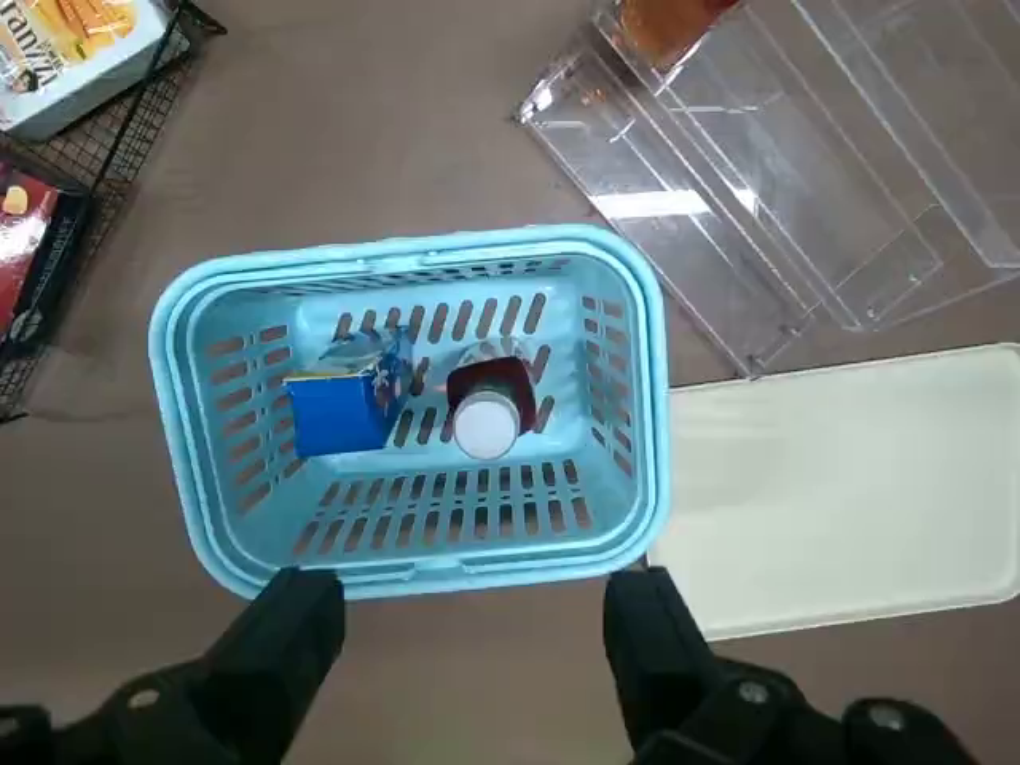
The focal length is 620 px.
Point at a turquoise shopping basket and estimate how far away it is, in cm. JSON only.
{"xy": [408, 518], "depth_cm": 49.1}
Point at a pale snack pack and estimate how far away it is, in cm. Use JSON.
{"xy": [72, 54], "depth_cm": 46.2}
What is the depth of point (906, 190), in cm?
53.9
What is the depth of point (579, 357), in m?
0.560
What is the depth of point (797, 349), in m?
0.567
